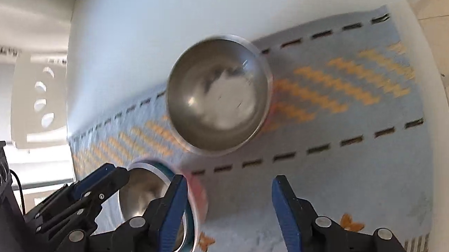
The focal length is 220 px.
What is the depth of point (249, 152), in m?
0.246
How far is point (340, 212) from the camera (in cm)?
19.7
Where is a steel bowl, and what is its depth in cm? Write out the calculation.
Pixel: (220, 81)
Edge pixels: (219, 36), (219, 154)
Size in the image = 154 - 36 = 118 px
Physical size ≈ 11.3 cm
Distance = focal length · physical size / size in the image = 220 · 11.3 / 118 = 21.1 cm
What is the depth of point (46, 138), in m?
0.516
